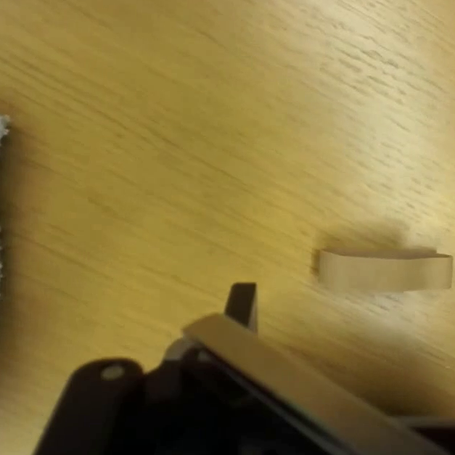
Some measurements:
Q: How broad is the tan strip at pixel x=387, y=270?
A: 1.6 centimeters
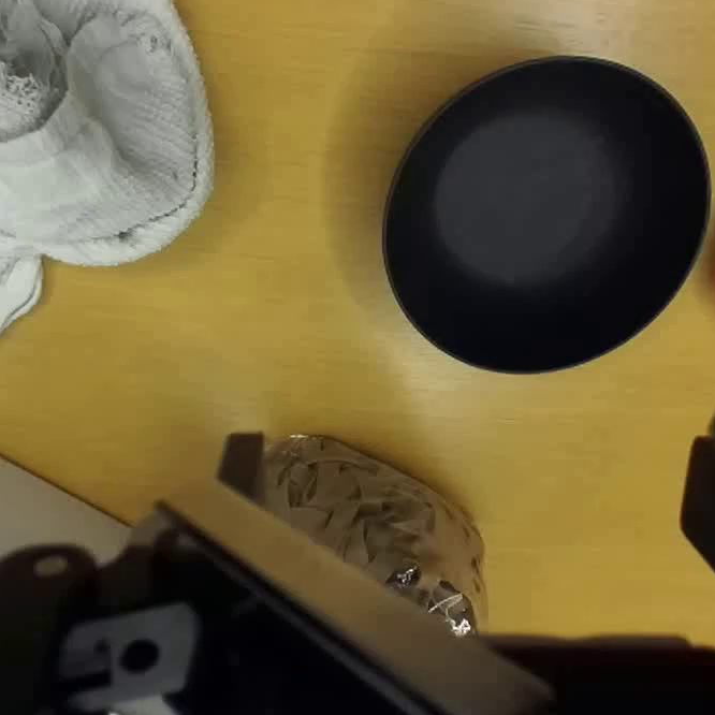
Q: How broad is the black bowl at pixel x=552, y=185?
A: 16.7 centimeters
